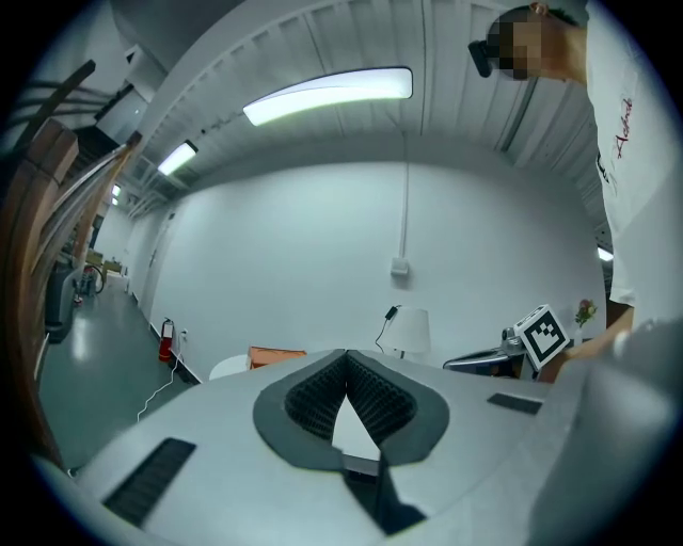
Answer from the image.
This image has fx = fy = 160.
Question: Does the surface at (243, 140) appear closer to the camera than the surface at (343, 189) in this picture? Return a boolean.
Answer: false

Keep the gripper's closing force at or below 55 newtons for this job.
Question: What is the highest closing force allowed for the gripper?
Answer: The highest closing force allowed is 55 newtons.

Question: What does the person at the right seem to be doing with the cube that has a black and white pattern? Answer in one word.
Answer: Holding

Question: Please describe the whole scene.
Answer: A wide fisheye view shows a large indoor space with a white wall, a pale ribbed ceiling and bright lights. Dark gripper fingers are in front, with a white lamp and an orange item beyond them. A person in a white shirt stands at the right, and a long floor area runs back on the left.

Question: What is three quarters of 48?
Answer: It is 36.

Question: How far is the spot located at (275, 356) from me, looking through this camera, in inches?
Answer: 21.7

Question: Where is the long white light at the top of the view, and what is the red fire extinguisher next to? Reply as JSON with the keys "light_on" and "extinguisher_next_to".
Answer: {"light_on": "ceiling", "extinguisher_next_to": "wall"}

